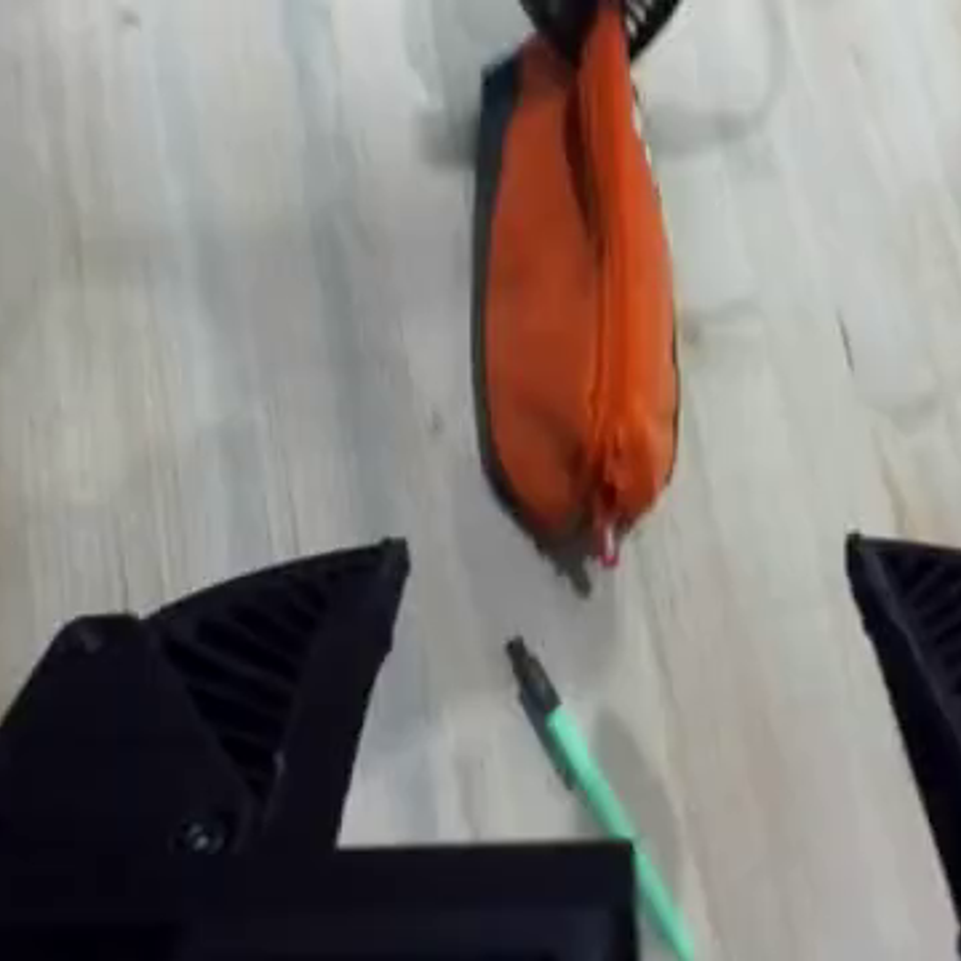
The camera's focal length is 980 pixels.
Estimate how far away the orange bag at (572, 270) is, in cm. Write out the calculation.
Real span ≈ 20.5 cm
Opposite edges: (563, 59), (584, 547)
Span in the image = sqrt((584 - 563)^2 + (547 - 59)^2) = 488 px
Distance = focal length * real span / span in the image = 980 * 20.5 / 488 = 41.2 cm
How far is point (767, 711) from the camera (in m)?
0.432
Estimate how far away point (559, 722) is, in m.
0.394
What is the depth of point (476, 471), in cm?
41.9
